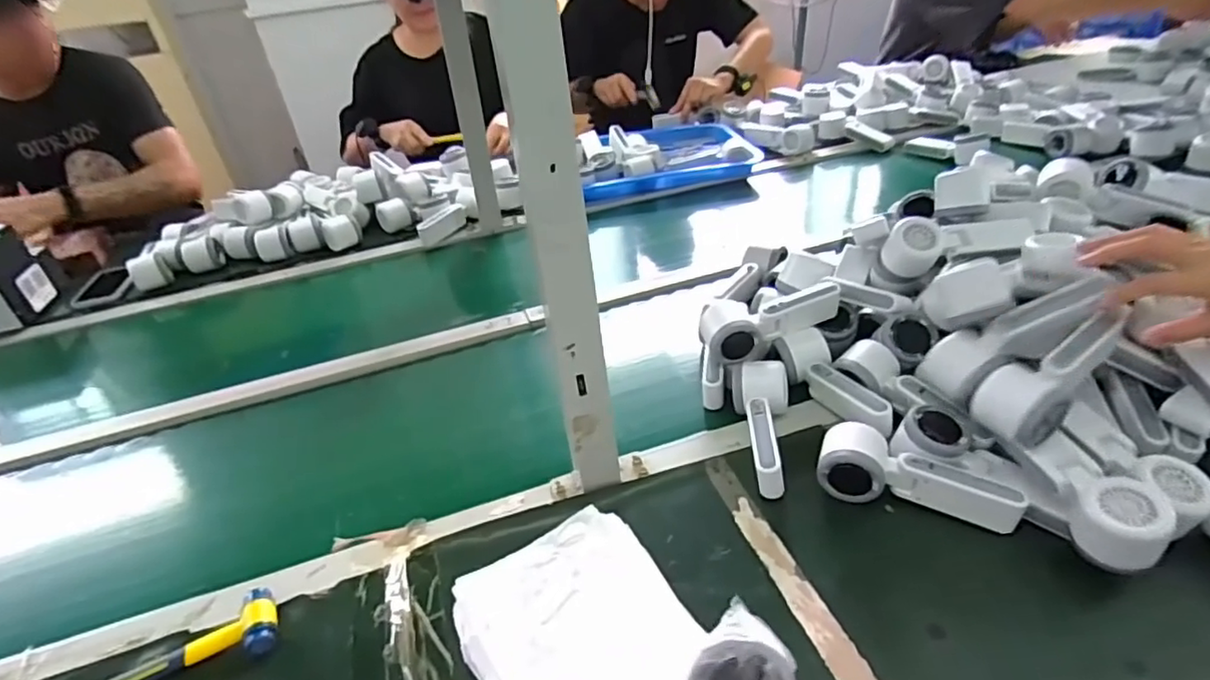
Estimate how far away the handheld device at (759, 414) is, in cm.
64.6
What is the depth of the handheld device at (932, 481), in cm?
57.9
